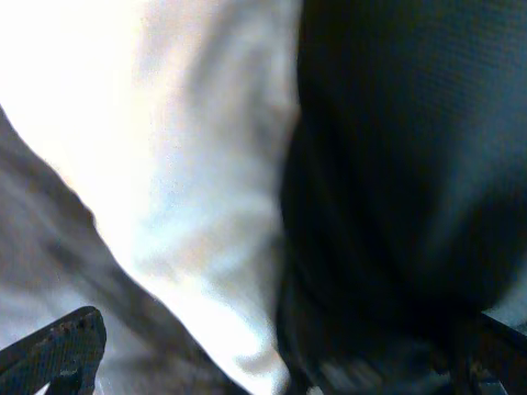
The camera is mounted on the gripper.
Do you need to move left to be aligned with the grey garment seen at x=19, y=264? Yes.
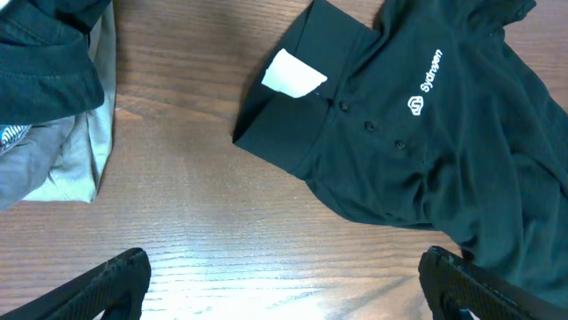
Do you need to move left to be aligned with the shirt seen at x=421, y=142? No.
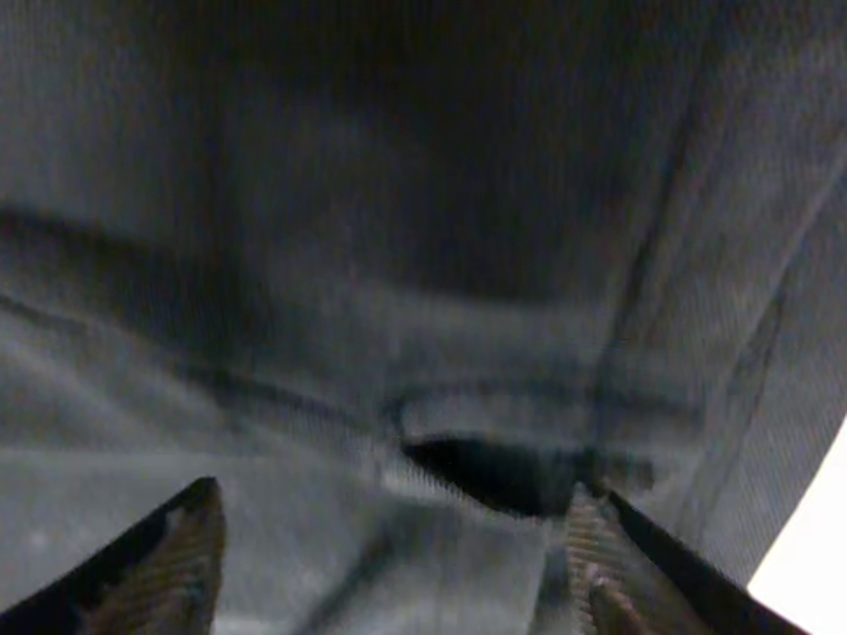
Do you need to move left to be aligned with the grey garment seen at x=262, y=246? Yes.
